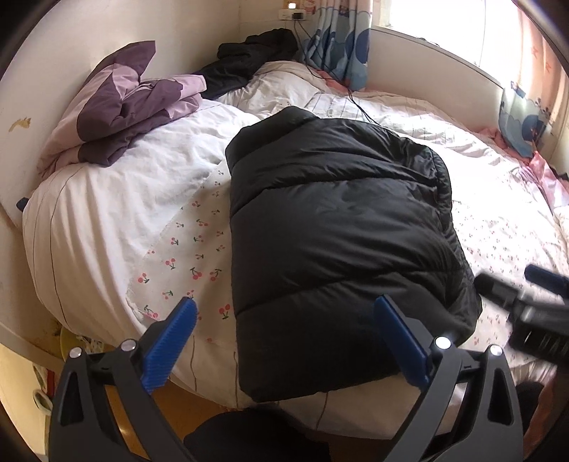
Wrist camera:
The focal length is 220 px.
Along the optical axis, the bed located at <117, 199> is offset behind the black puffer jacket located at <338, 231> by 8.7 centimeters.
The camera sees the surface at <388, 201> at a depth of 17.5 centimeters.
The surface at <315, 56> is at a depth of 82.5 centimeters.
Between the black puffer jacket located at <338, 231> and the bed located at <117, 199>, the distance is 29.4 centimeters.
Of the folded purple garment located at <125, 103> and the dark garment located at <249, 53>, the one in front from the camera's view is the folded purple garment.
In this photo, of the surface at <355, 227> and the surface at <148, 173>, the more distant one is the surface at <148, 173>.
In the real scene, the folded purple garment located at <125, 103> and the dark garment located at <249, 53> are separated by 64.7 centimeters, point to point.
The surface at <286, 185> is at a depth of 21.5 centimeters.
